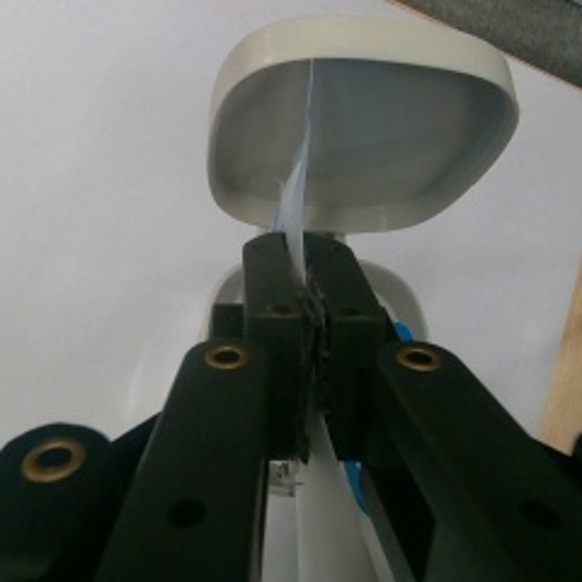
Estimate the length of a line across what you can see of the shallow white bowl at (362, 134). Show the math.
Real span ≈ 7.2 cm
Edges: (209, 117), (512, 134)
Span in pixels = √((512 − 209)² + (134 − 117)²) = 303 px
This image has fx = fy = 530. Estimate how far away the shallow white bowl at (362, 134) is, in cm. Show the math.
Distance from the camera = focal length × real span ÷ span in pixels = 530 × 7.2 ÷ 303 = 12.6 cm
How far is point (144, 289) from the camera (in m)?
0.27
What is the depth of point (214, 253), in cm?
28.1
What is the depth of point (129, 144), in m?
0.29
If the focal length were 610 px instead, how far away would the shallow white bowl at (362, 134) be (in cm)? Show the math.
Distance from the camera = focal length × real span ÷ span in pixels = 610 × 7.2 ÷ 303 = 14.5 cm
